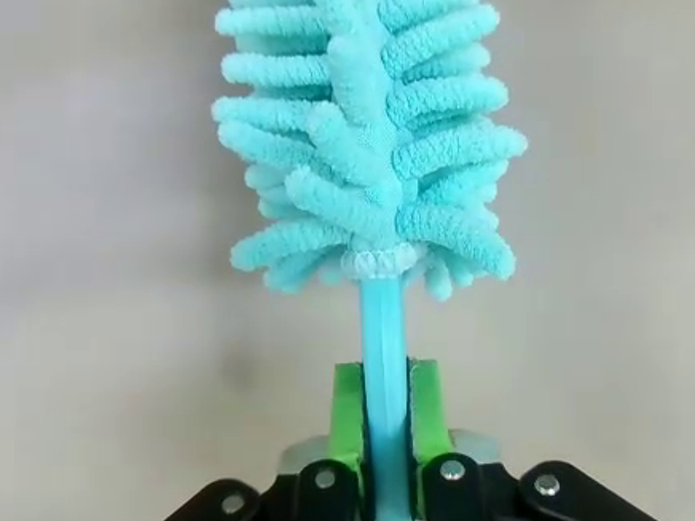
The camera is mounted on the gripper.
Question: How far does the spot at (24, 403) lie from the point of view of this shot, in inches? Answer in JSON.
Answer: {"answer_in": 8.9}

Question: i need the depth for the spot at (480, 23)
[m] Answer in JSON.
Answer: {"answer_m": 0.116}

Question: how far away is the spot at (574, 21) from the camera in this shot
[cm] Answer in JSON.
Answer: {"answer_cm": 29.6}

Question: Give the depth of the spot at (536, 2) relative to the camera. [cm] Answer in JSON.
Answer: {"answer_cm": 28.9}

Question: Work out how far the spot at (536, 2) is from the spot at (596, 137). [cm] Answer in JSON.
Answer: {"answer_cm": 8.4}

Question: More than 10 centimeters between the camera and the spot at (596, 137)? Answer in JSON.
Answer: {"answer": true}

